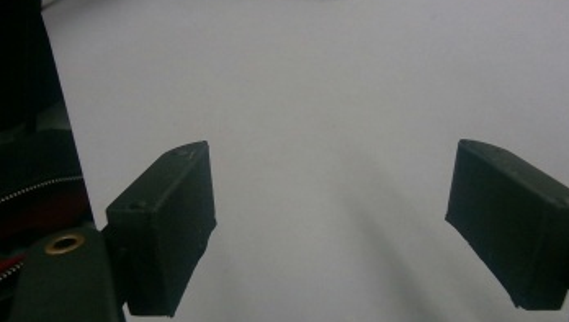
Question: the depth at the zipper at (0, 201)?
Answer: It's 223 millimeters away.

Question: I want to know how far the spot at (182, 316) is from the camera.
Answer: Roughly 168 millimeters from the viewpoint.

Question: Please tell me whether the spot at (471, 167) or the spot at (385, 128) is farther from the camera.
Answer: The spot at (385, 128) is further away.

